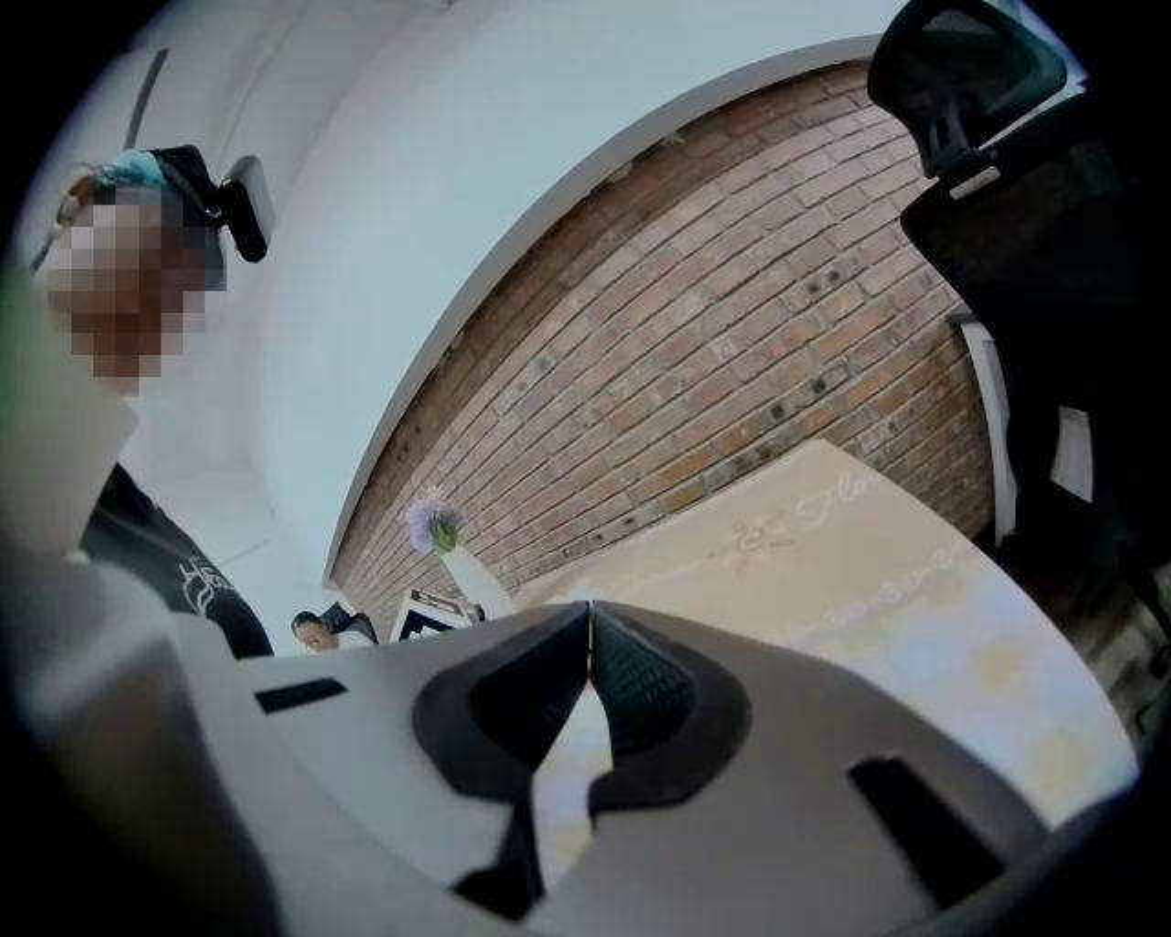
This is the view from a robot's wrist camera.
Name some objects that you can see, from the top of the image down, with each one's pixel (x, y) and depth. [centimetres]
purple flower: [432, 522], 51.8 cm
white vase: [469, 573], 55.1 cm

